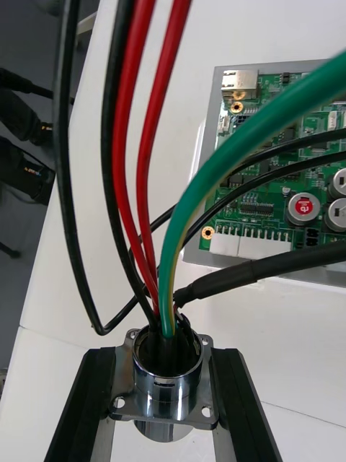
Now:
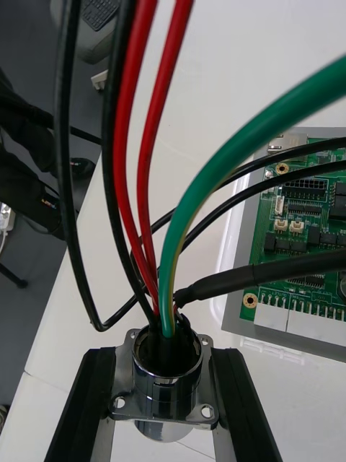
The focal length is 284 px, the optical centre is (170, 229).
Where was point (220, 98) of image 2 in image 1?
[188, 44]
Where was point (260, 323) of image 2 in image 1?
[215, 251]
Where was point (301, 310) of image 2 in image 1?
[251, 236]
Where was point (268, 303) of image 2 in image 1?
[222, 232]
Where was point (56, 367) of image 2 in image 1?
[48, 319]
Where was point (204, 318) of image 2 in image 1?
[181, 263]
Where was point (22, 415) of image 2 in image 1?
[22, 363]
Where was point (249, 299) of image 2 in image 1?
[207, 232]
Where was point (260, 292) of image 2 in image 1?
[216, 224]
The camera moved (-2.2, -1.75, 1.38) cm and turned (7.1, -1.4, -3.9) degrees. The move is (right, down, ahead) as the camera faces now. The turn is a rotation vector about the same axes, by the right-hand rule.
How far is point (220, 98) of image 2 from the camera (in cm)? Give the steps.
Same point in image 1: (188, 44)
Lens distortion: small
Corrected for the turn = (188, 44) rotated by (-7.1, 1.4, 3.9) degrees = (204, 92)
Disparity in x = 204 - 220 = -16 px
Pixels from centre = 204 - 170 = 34 px
Depth = (focal length · move right - pixels from centre · move ahead) / disparity = (284 · (-2.2) - 34 · 1.38) / (-16) = (-624.8 - 46.92) / (-16) = -671.72 / (-16) = 42.0 cm
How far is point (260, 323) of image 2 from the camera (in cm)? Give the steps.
Same point in image 1: (215, 251)
Lens distortion: small
Corrected for the turn = (215, 251) rotated by (-7.1, 1.4, 3.9) degrees = (220, 290)
Disparity in x = 220 - 260 = -40 px
Pixels from centre = 220 - 170 = 50 px
Depth = (focal length · move right - pixels from centre · move ahead) / disparity = (284 · (-2.2) - 50 · 1.38) / (-40) = (-624.8 - 69) / (-40) = -693.8 / (-40) = 17.3 cm
